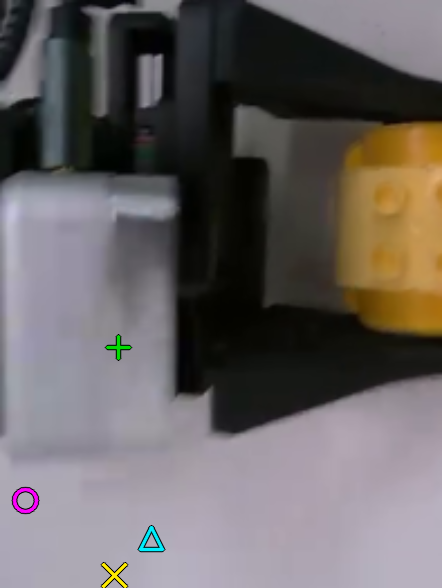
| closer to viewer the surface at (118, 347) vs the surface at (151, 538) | the surface at (118, 347) |
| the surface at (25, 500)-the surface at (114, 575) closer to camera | the surface at (114, 575) |
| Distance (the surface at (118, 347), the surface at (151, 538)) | 20 centimetres |
